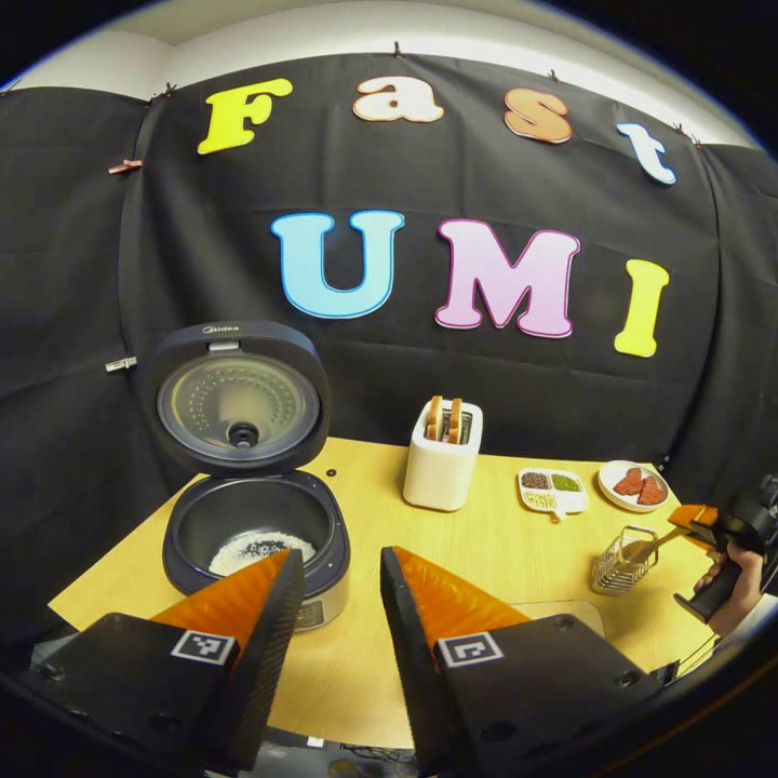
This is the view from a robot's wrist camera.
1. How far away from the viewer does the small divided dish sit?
25.0 inches
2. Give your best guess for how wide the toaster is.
4.9 inches
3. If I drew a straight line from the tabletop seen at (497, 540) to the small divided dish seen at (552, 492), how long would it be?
8.0 inches
